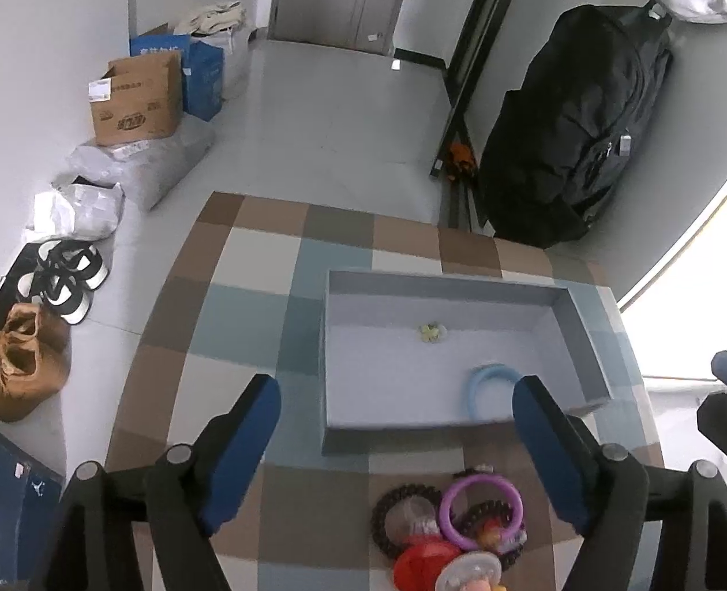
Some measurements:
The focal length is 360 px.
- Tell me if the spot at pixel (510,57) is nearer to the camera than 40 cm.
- No.
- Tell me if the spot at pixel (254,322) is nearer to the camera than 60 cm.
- Yes.
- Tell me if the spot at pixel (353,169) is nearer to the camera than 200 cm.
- Yes.
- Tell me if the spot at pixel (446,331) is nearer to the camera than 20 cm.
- No.
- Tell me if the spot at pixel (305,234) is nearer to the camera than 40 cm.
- Yes.
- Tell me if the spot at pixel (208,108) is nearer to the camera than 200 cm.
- Yes.
